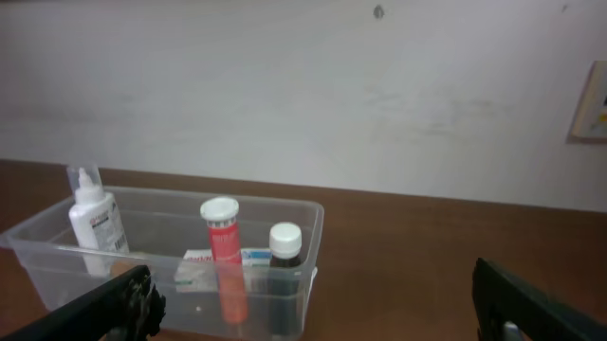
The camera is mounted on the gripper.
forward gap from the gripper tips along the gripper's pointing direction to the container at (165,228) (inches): 10.9
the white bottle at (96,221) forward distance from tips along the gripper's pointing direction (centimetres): 23.3
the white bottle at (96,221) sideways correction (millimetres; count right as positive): -247
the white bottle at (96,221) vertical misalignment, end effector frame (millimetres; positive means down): 137
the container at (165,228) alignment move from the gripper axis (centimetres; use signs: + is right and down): [-18.9, 17.9]
